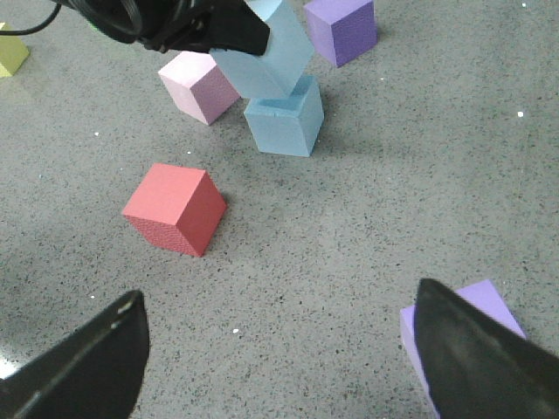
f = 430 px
To aim directly at the matte purple cube at (342, 28), the end effector must shift, in its own camera frame, up.
The TCP must translate sideways to align with the matte purple cube at (342, 28), by 6.9 centimetres to the right.
The forward offset of the matte purple cube at (342, 28) from the gripper's fingertips along the tool axis is 43.6 centimetres.
